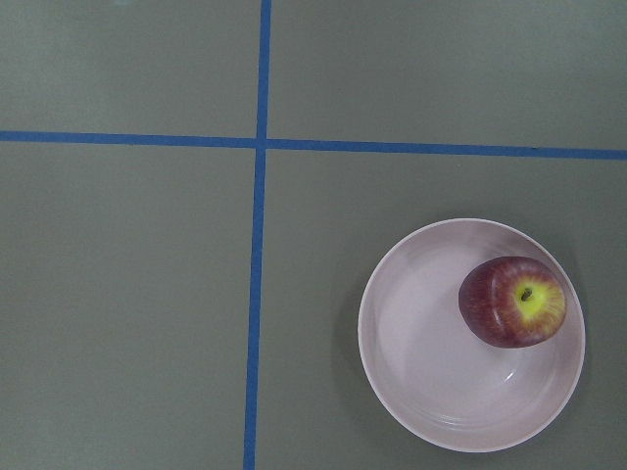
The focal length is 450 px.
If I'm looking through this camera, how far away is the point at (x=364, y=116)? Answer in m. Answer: 0.448
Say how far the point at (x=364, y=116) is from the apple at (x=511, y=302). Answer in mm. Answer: 220
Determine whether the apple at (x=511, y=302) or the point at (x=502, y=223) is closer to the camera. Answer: apple at (x=511, y=302)
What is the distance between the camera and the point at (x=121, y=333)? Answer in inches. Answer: 16.3
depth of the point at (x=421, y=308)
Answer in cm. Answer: 42.1
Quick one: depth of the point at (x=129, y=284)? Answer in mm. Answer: 421
